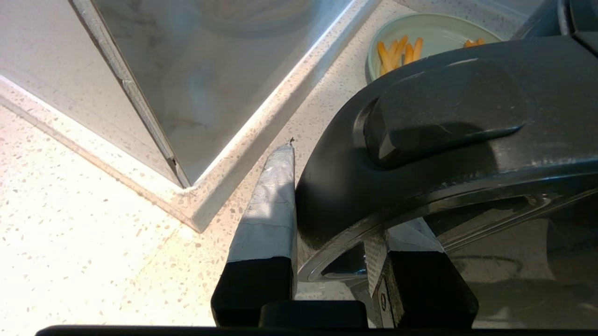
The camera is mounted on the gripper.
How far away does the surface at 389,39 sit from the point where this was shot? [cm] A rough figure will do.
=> 39 cm
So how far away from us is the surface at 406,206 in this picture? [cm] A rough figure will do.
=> 7 cm
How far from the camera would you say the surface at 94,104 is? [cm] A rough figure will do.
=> 19 cm
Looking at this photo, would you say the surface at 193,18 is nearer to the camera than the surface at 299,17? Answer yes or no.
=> yes
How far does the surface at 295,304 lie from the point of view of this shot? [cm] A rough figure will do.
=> 6 cm
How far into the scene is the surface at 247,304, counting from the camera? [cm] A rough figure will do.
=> 7 cm
